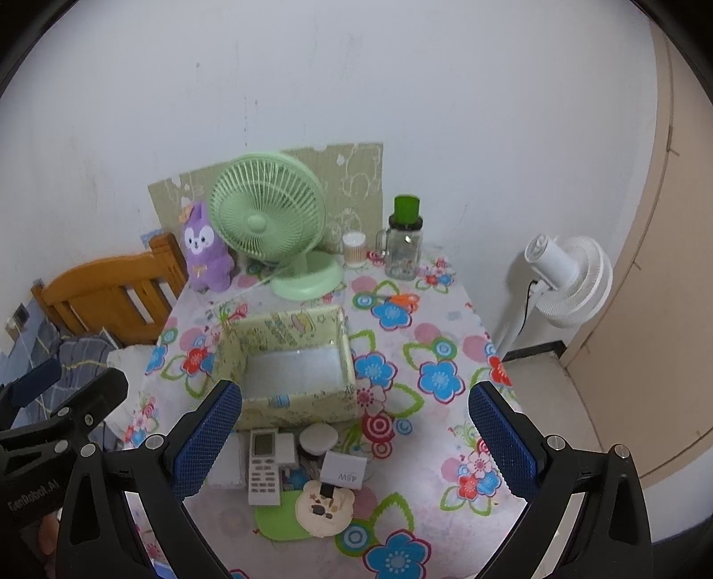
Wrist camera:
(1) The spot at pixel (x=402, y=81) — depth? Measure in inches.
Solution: about 17 in
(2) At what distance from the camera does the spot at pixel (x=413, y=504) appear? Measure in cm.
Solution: about 29 cm
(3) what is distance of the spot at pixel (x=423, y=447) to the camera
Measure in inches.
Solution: about 14 in
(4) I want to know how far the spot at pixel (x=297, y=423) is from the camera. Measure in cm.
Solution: about 36 cm
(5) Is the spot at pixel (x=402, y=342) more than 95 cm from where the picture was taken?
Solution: no
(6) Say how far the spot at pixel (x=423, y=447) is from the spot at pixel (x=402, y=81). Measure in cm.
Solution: about 68 cm
